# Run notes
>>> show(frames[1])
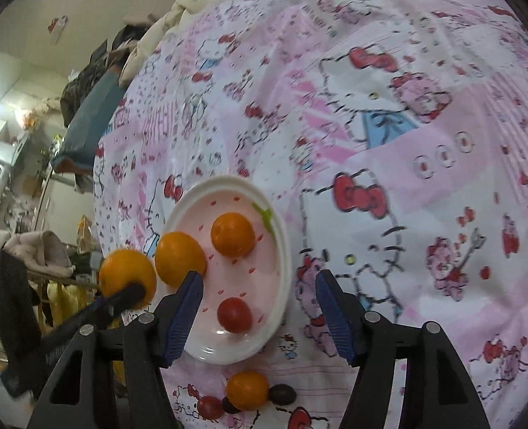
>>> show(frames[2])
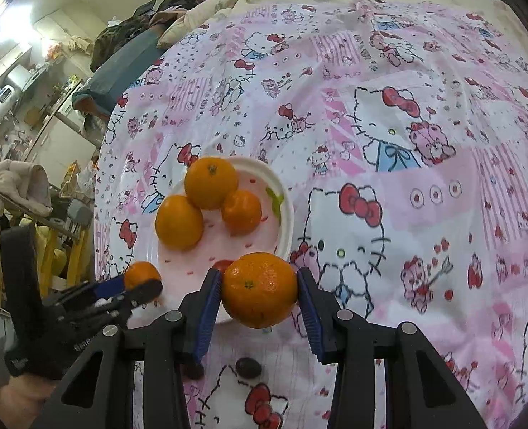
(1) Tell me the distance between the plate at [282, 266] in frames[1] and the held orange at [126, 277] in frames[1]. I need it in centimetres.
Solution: 13.5
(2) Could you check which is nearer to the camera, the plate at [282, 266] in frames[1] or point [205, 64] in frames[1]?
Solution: plate at [282, 266] in frames[1]
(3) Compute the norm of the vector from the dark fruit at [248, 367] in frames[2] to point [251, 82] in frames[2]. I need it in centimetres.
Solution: 39.4
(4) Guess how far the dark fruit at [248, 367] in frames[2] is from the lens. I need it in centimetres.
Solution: 17.2
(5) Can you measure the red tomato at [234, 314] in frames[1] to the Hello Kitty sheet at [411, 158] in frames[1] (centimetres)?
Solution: 19.7
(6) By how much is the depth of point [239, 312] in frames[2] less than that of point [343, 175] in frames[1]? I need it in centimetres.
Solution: 6.1
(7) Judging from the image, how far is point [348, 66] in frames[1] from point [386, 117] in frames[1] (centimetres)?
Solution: 8.2
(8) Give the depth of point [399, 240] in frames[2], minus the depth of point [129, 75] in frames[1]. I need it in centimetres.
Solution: -37.5
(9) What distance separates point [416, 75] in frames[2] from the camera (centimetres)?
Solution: 20.5
